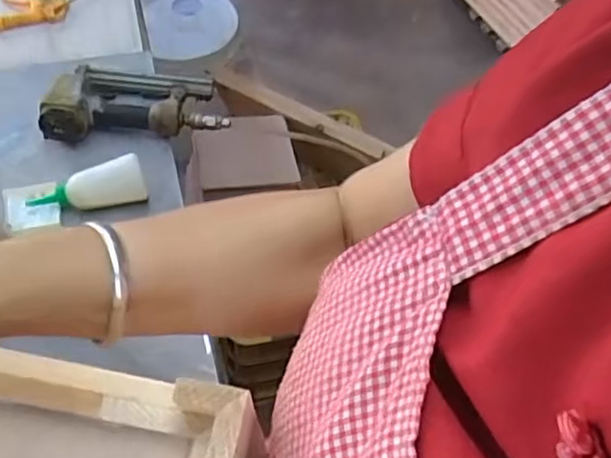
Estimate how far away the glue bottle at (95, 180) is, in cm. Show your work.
Edges: (25, 204), (142, 172)
Actual size ≈ 16.4 cm
Size in the image = √((142 − 25)² + (204 − 172)²) = 121 px
Focal length ≈ 650 px
Depth = focal length × actual size / size in the image = 650 × 16.4 / 121 = 88.1 cm
